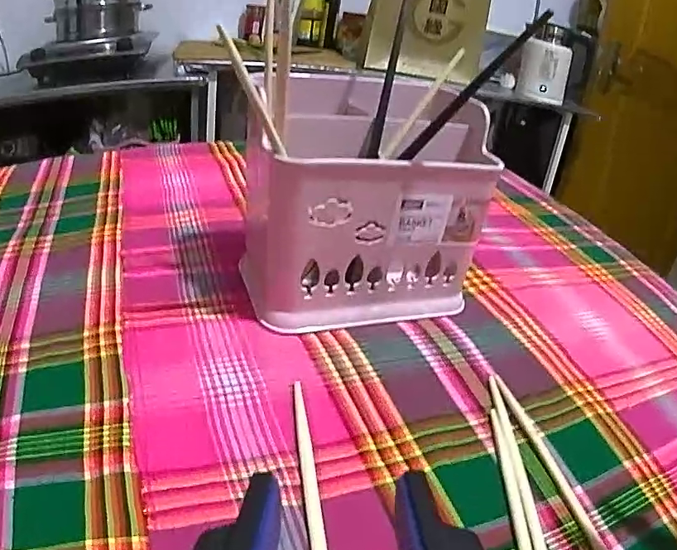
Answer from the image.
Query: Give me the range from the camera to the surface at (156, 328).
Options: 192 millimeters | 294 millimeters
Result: 294 millimeters
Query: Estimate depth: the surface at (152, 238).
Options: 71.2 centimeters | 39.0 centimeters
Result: 39.0 centimeters
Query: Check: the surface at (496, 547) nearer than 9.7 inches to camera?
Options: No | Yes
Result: Yes
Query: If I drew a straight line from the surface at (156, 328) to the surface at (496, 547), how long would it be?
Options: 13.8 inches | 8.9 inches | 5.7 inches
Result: 8.9 inches
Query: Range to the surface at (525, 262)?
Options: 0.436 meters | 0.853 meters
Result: 0.436 meters
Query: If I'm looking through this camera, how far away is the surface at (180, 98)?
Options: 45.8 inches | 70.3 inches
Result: 45.8 inches
